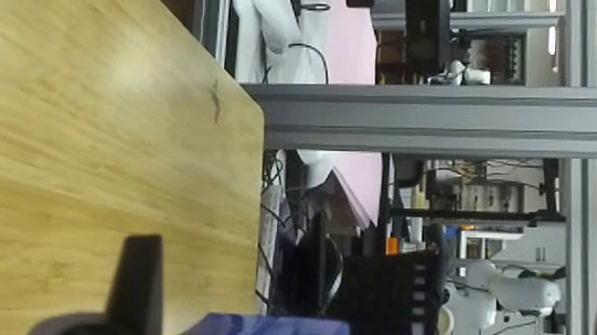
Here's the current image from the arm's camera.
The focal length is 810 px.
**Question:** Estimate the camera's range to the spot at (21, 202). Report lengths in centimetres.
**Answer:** 36.9 centimetres

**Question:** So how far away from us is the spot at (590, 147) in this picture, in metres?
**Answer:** 0.961 metres

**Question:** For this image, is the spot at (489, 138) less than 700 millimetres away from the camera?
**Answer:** No

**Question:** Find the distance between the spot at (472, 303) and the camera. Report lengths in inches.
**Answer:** 137.7 inches

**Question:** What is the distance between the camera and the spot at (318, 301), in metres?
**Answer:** 1.089 metres

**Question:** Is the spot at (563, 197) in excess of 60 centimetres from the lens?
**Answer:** Yes

